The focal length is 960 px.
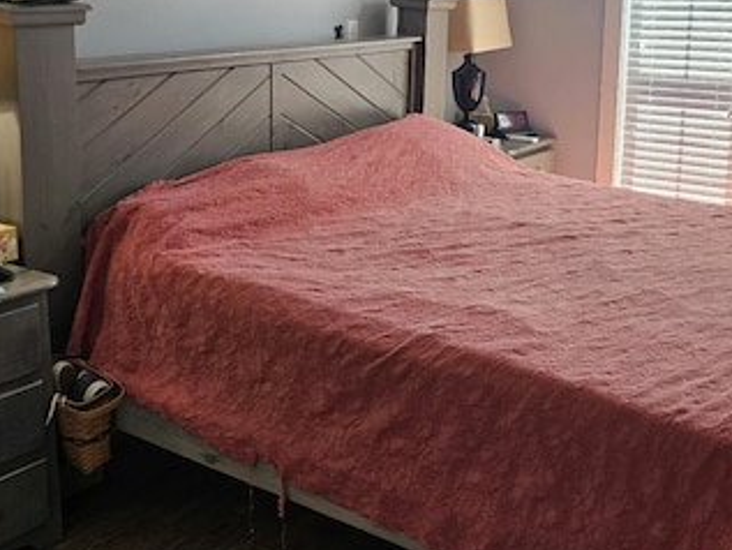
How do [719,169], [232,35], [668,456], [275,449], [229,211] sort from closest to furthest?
1. [668,456]
2. [275,449]
3. [229,211]
4. [232,35]
5. [719,169]

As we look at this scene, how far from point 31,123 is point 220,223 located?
55 centimetres

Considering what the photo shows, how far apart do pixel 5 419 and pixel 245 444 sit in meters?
0.55

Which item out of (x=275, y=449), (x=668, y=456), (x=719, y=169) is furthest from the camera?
(x=719, y=169)

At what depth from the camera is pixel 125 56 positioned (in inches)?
114

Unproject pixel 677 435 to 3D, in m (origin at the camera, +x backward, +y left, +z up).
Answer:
(-1.66, -0.54, -0.28)

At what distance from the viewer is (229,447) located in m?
2.34

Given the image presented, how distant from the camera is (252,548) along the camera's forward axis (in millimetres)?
2486

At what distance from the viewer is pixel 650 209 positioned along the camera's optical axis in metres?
3.20

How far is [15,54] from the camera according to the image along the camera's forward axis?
2415 millimetres

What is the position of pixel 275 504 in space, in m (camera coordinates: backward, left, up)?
(-2.66, 0.23, -0.61)

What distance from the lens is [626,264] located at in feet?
8.50

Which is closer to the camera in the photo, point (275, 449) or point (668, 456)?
point (668, 456)

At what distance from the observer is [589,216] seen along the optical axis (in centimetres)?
309

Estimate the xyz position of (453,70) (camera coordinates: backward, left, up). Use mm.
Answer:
(-4417, -413, 964)

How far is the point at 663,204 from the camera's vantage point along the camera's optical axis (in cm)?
328

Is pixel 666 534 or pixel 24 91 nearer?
pixel 666 534

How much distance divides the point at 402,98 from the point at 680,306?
192 centimetres

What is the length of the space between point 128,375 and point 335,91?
1435 millimetres

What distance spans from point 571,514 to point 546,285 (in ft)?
2.46

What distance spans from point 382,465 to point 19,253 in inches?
45.8

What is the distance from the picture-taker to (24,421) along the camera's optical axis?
2360mm

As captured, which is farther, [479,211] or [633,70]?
[633,70]
